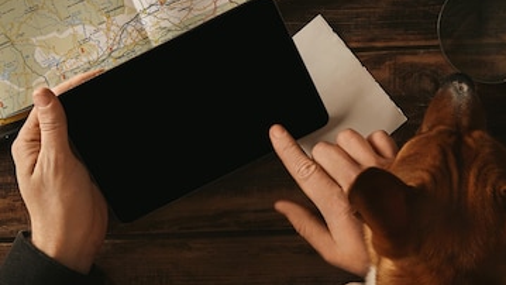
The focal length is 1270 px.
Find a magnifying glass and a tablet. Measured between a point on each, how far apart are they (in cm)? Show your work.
Magnifying glass: at (496, 38), depth ≈ 108.2 cm
Tablet: at (190, 107), depth ≈ 103.8 cm
Offset in the image plane ≈ 26.4 cm
Depth offset = 108.2 − 103.8 = 4.4 cm
Distance = √(offset in the image plane² + depth offset²) = √(26.4² + 4.4²) = 26.8 cm
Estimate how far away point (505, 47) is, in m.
1.08
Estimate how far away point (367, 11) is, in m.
1.10
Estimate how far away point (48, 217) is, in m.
1.04
